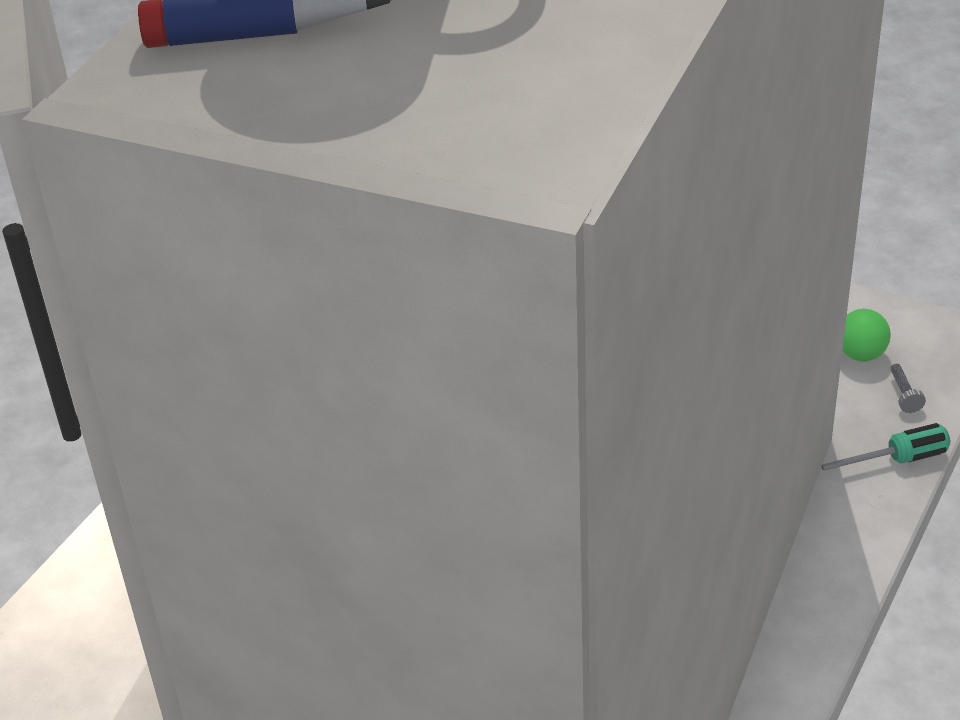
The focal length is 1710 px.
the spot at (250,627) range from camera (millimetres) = 747
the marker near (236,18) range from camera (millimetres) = 618
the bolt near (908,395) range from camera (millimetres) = 1244
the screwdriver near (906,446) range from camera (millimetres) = 1203
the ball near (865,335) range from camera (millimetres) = 1274
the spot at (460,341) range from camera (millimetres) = 581
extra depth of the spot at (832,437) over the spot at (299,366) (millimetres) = 619
